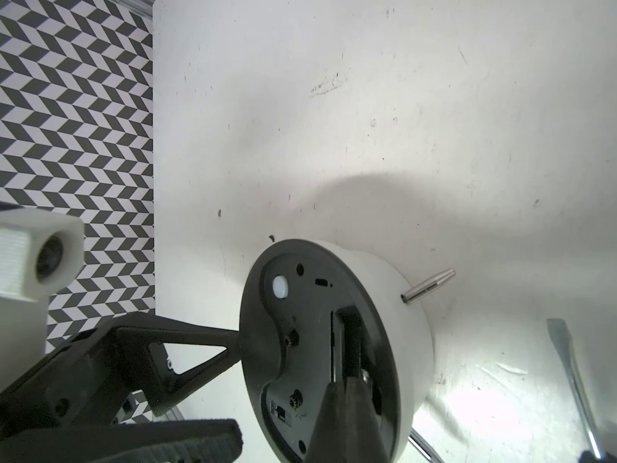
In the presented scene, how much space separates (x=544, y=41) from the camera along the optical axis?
101 millimetres

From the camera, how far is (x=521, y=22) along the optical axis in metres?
0.107

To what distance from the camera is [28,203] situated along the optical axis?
447 mm

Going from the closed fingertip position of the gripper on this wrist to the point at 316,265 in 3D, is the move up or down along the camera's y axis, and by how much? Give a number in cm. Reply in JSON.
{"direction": "up", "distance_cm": 3.8}

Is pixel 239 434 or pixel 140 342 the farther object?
pixel 140 342

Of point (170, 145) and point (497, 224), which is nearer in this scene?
point (497, 224)

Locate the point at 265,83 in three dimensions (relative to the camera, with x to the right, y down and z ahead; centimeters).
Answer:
(-3.8, -12.6, 24.2)

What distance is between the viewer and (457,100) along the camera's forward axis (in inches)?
4.88

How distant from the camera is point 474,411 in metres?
0.117

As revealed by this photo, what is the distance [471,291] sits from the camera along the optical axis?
0.388 ft

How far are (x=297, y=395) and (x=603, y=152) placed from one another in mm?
153

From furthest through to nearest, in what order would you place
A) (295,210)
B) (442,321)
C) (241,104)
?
(241,104), (295,210), (442,321)

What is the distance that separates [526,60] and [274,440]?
0.668 ft

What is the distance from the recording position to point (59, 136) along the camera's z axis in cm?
46.6

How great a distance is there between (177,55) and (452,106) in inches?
17.40

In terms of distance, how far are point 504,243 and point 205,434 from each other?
149 mm

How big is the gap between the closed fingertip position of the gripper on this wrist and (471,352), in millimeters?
76

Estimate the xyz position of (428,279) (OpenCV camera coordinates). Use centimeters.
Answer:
(6.0, 2.2, 12.5)

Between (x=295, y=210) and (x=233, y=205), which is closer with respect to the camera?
(x=295, y=210)

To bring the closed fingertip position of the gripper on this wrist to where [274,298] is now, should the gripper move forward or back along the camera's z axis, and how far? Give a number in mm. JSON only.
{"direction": "forward", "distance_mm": 46}

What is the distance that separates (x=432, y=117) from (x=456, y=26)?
0.040m

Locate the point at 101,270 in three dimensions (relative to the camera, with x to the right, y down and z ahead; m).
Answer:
(-0.400, 0.071, 0.520)

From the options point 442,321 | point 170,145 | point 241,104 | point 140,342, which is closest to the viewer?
point 442,321

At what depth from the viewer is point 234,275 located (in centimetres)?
28.2

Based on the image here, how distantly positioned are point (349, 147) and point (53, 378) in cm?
19.0

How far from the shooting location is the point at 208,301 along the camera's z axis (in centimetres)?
33.0

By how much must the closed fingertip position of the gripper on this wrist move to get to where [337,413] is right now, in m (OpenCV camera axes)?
(0.003, -0.009, -0.029)
